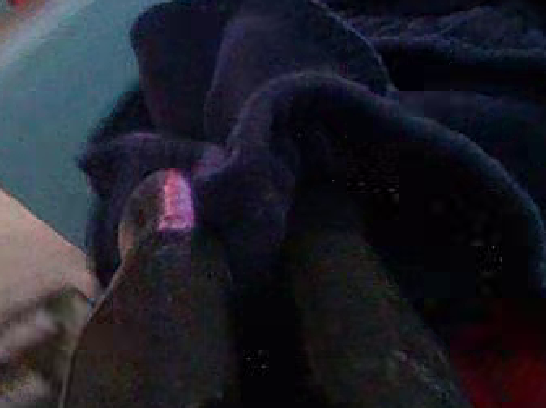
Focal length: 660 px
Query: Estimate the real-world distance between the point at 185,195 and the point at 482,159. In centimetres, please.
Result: ~3.4 cm.
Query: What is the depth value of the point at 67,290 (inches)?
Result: ~34.3 in.
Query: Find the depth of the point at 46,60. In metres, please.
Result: ~0.312 m.
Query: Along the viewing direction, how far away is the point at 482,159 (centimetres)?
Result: ~7.8 cm.
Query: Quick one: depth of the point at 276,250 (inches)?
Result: ~2.9 in.
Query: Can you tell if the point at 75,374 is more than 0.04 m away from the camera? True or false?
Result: True.
